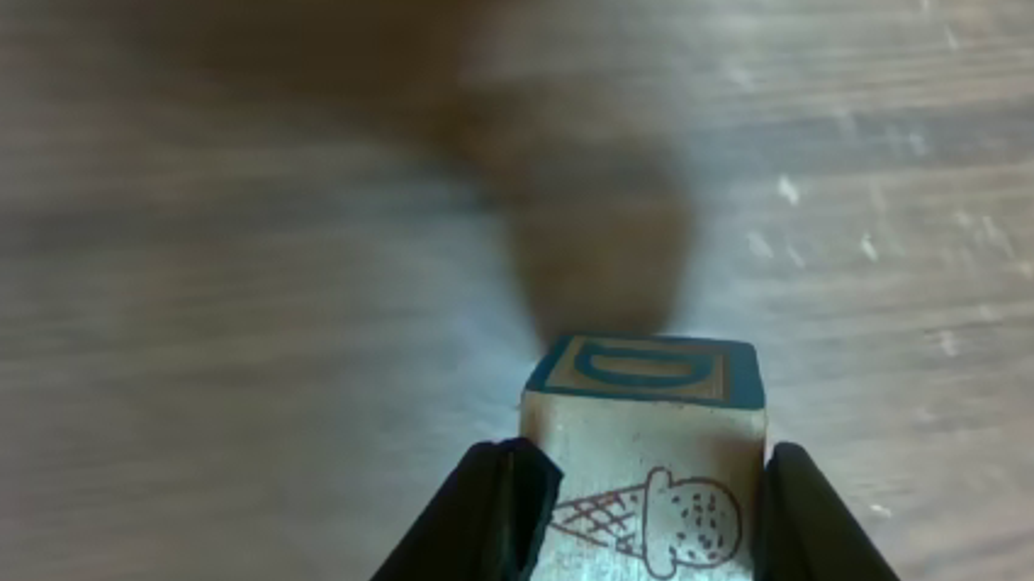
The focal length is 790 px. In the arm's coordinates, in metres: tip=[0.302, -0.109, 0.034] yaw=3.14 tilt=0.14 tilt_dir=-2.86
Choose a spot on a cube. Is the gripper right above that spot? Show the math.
Cube: at (643, 487)
Where the gripper would land: (609, 490)
Gap right in the picture ≈ 0.004 m
Gap up in the picture ≈ 0.003 m
Picture right, in the arm's axes = (cos(yaw), sin(yaw)) = (cos(3.14), sin(3.14)) = (-1.000, 0.002)
Picture up, in the arm's axes = (-sin(yaw), cos(yaw)) = (-0.002, -1.000)
Move = gap right * picture right + gap up * picture up = 0.004 * (-1.000, 0.002) + 0.003 * (-0.002, -1.000) = (-0.004, -0.003) m
Target = tip + move = (0.302, -0.109) + (-0.004, -0.003) = (0.298, -0.112) m
Distance to move = sqrt((-0.004)^2 + (-0.003)^2) = 0.005 m
Lined up (within 0.02 m)? 0.005 < 0.02, so yes
